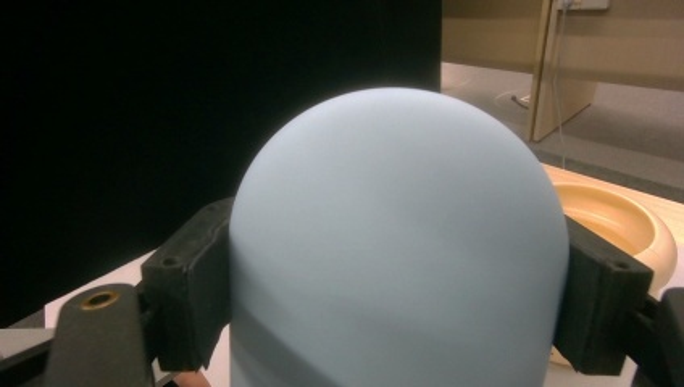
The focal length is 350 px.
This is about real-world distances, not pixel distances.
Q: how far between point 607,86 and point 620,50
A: approximately 3.1ft
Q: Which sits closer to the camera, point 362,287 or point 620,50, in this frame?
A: point 362,287
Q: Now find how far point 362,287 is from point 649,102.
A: approximately 8.1ft
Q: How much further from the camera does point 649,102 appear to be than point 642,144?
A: approximately 0.9ft
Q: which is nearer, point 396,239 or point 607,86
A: point 396,239
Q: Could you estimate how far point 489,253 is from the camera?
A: approximately 0.2ft
